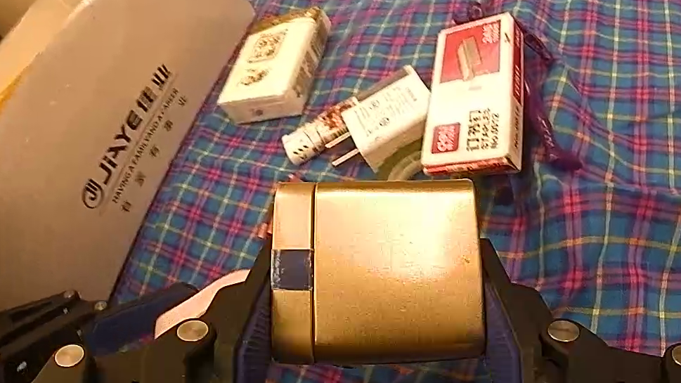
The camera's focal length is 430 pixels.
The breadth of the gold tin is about 5.0 cm.
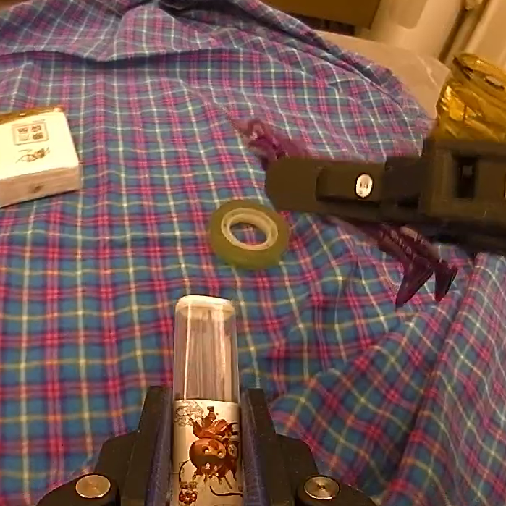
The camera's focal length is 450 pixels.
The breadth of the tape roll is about 4.7 cm.
